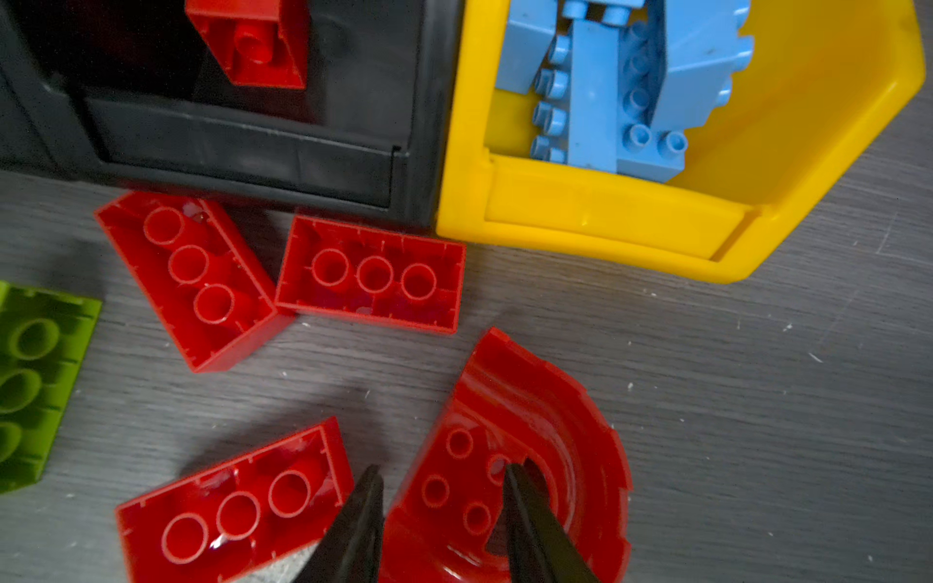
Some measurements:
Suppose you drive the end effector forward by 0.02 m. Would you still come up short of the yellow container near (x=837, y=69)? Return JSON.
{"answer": true}
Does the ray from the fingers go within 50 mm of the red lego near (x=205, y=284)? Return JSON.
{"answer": false}
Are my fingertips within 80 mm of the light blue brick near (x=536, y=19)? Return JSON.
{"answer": false}
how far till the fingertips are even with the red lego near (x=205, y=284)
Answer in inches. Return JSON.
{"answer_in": 1.8}
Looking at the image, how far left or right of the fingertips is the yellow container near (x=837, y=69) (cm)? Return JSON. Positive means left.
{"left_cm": -11.1}
